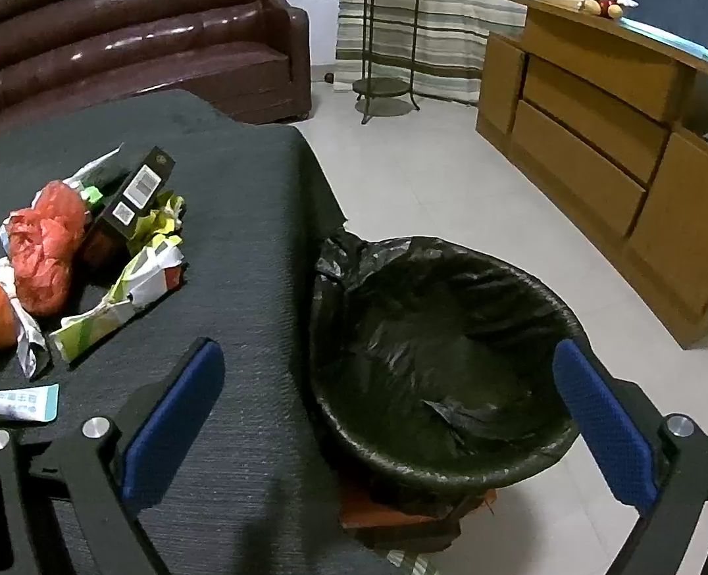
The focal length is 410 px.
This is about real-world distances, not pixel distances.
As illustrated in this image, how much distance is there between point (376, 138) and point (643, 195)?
112.7 cm

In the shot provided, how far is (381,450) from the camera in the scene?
0.252 metres

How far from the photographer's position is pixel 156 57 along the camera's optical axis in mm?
1612

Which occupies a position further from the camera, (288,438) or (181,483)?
(288,438)

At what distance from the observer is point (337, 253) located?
1.197ft

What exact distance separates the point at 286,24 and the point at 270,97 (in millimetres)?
341

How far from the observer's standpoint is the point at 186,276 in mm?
221

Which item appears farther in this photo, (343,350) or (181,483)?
(343,350)

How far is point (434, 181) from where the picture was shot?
4.612 feet

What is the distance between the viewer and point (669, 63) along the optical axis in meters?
0.602

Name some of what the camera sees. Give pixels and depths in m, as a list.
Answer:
- wooden sideboard [641,160]: 0.824 m
- plant stand [380,87]: 1.785 m
- black-lined trash bin [443,364]: 0.402 m

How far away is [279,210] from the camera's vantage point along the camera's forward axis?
0.272 metres

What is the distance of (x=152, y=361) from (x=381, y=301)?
24.8 cm

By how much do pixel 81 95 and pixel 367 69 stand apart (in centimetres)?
143.7

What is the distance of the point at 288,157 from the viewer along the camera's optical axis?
1.080ft

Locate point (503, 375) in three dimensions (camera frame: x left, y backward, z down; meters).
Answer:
(-0.147, -0.384, 0.092)

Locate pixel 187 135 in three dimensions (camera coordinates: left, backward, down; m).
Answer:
(0.174, -0.371, -0.149)
